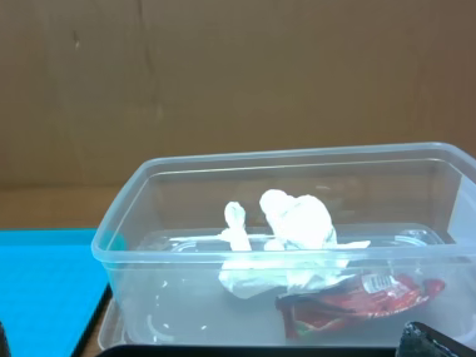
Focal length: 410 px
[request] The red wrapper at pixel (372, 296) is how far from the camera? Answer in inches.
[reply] around 11.0 inches
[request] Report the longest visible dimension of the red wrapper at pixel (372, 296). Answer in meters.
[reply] around 0.105 meters
